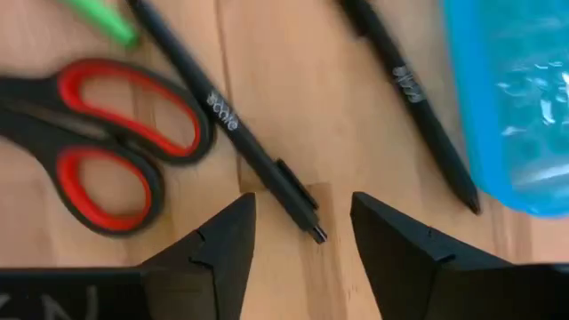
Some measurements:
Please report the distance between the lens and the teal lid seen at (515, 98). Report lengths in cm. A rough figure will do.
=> 14
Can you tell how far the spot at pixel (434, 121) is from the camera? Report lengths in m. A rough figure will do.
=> 0.13
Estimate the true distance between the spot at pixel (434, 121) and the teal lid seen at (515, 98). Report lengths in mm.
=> 42
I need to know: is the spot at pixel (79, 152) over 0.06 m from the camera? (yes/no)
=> yes
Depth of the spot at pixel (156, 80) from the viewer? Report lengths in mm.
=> 123
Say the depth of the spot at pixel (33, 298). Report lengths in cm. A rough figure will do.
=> 3
